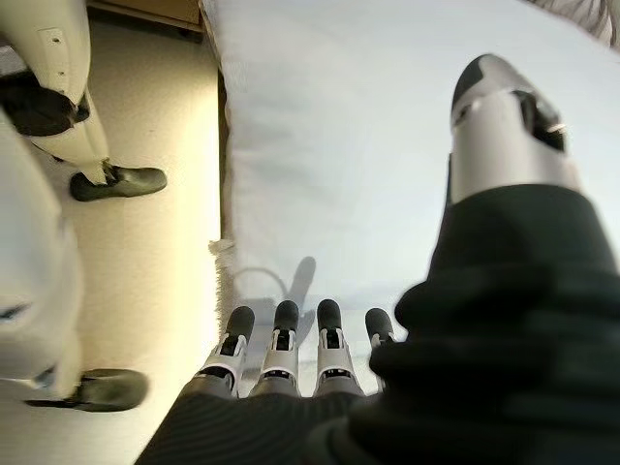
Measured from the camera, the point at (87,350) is 0.53 metres away.
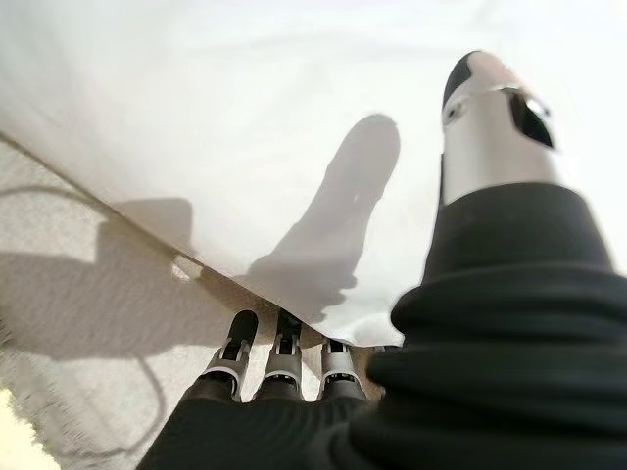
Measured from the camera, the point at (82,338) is 0.18 metres away.
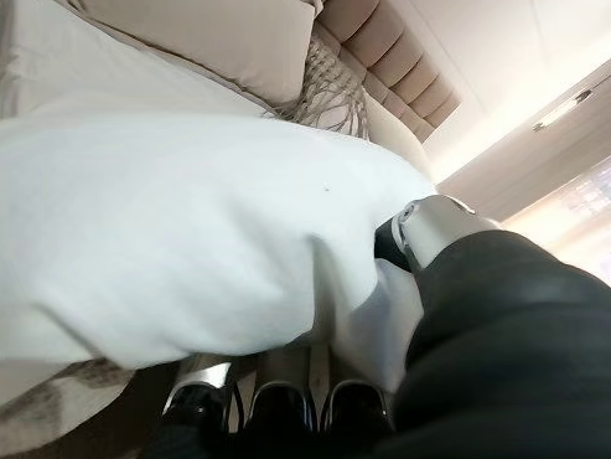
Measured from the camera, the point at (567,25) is 1.99 metres away.
